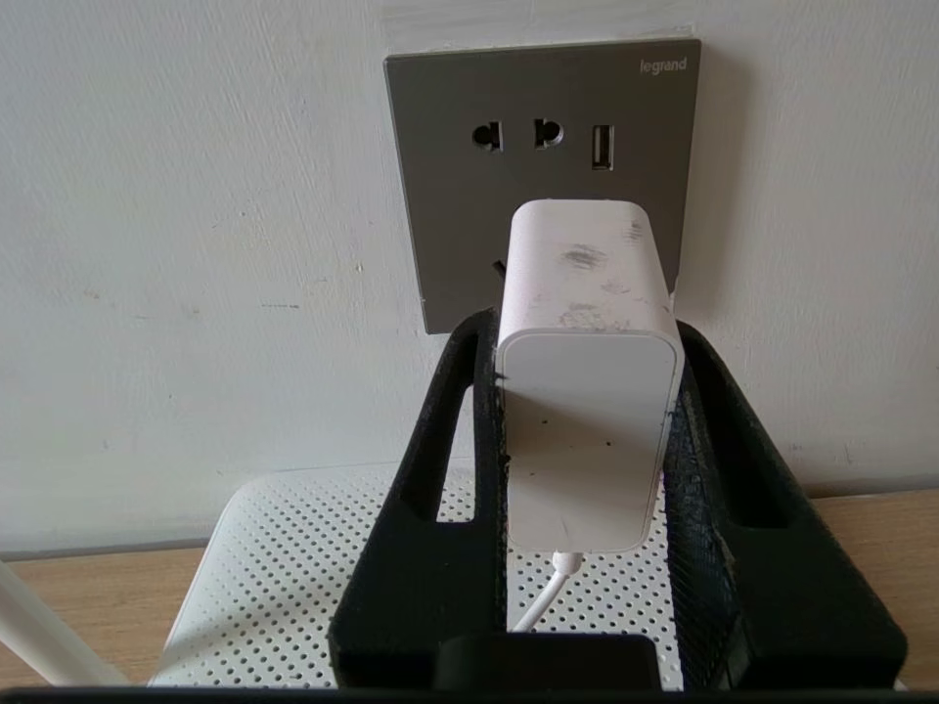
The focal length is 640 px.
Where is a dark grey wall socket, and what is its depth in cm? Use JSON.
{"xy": [532, 123], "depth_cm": 17.0}
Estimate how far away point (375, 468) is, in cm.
25.8
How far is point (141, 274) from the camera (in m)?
0.201
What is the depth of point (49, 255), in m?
0.196
